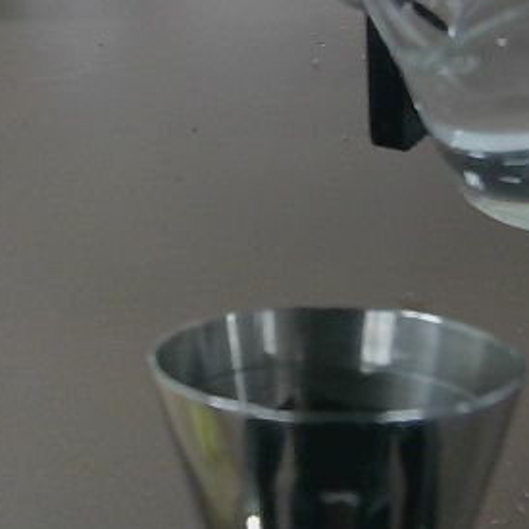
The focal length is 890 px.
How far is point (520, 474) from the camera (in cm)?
31.4
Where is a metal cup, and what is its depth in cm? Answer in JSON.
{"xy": [339, 433], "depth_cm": 9.4}
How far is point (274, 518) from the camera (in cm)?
10.1
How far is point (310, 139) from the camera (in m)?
0.528
